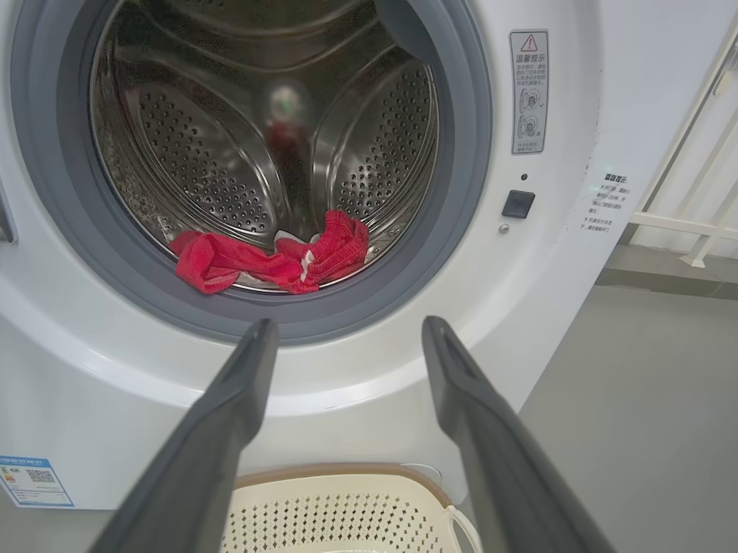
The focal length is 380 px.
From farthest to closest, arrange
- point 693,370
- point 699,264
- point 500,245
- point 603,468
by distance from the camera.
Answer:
point 699,264
point 693,370
point 603,468
point 500,245

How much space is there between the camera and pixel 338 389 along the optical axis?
39.5cm

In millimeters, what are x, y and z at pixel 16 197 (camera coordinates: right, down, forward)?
(-258, -58, 248)

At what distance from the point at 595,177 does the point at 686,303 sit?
1290 millimetres

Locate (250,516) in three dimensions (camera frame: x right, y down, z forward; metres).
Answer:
(-0.138, 0.279, 0.426)

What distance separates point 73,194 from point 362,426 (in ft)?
1.143

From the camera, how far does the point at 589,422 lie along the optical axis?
0.756 metres

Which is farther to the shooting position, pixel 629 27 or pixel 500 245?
pixel 500 245

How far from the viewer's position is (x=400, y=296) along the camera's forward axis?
34.7 centimetres

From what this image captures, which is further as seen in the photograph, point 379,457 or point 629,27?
point 379,457

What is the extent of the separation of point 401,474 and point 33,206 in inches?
17.70

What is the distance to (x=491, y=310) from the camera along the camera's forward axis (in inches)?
14.06

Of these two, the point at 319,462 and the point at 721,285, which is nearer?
the point at 319,462

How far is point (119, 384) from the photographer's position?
0.336 meters

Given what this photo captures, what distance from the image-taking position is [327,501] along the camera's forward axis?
45.2 centimetres

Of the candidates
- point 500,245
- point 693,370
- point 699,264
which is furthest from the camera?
point 699,264

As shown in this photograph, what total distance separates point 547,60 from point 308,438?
41.2cm

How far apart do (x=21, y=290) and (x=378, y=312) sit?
305 millimetres

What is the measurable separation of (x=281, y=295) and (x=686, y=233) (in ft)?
5.089

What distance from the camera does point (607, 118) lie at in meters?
0.265

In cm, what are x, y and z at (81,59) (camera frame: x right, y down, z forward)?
(-19.3, -14.6, 22.7)

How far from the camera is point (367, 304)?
0.348m

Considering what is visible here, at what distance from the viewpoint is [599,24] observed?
232mm
